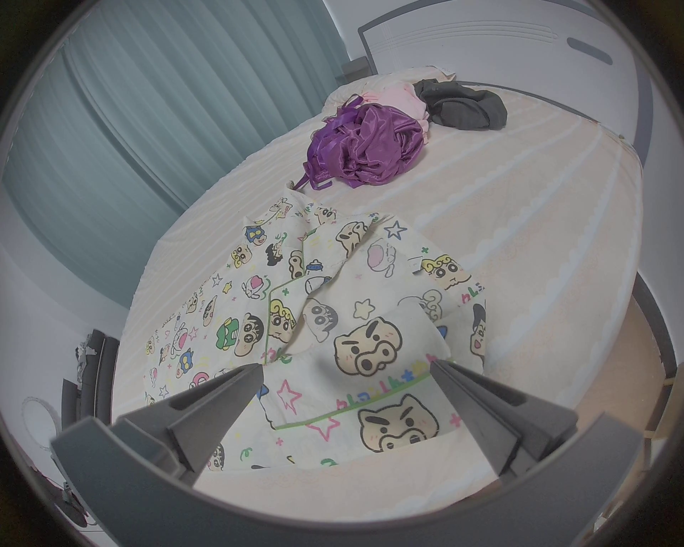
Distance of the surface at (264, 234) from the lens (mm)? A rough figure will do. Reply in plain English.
317 millimetres, roughly.

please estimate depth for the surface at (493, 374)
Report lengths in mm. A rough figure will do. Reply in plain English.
Maybe 107 millimetres.

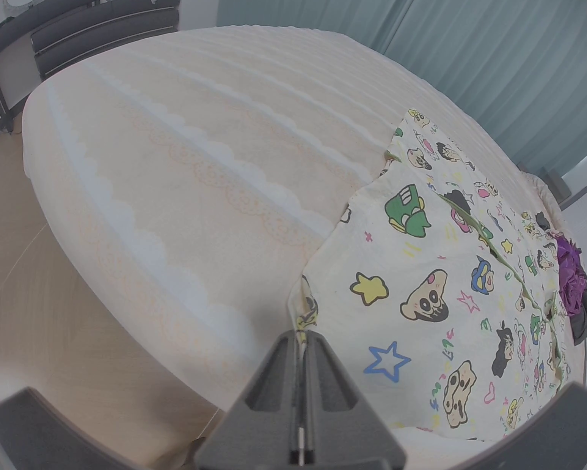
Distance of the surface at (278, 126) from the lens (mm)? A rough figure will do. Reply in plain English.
165 millimetres, roughly.

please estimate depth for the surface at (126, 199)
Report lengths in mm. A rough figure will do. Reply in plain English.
Maybe 98 millimetres.

